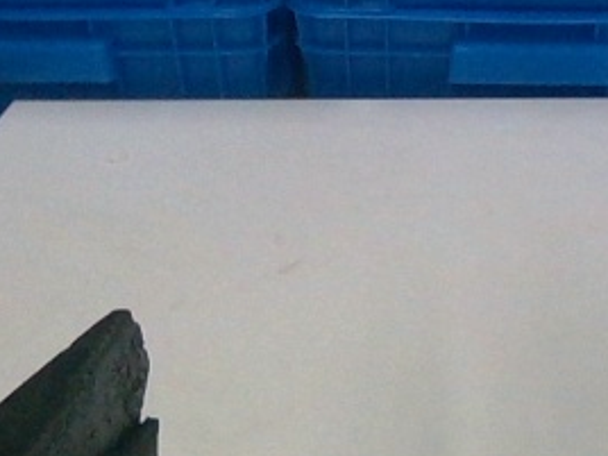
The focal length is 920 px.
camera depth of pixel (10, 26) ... 0.600 meters
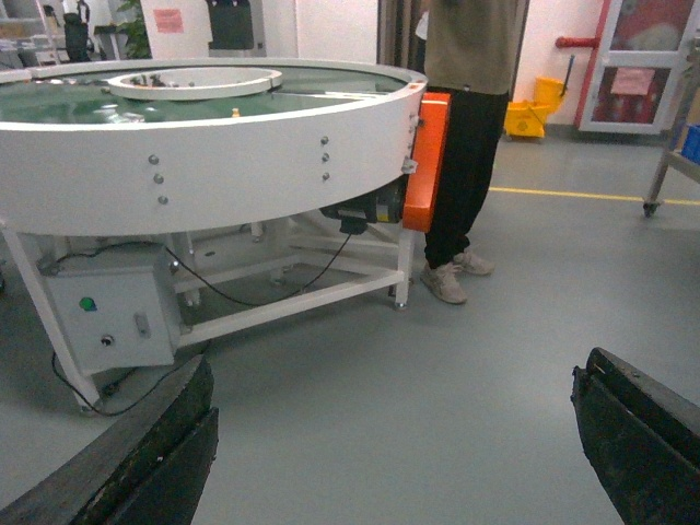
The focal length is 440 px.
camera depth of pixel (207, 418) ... 0.094 meters
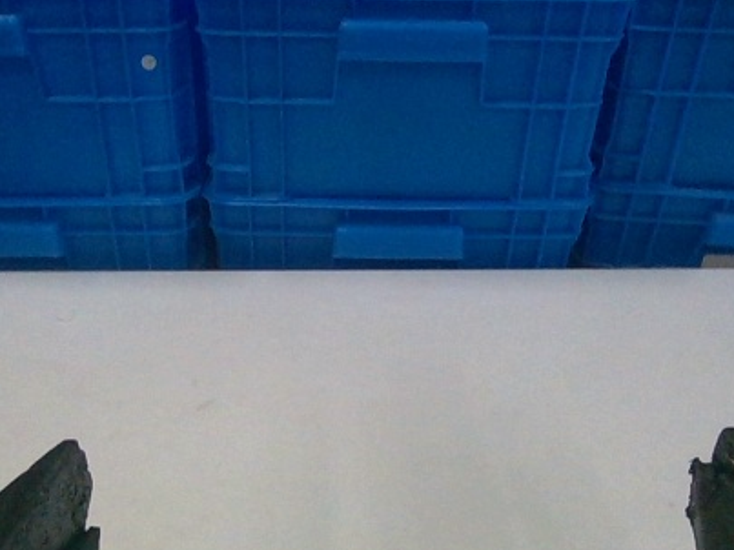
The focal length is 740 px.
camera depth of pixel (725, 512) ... 0.099 meters
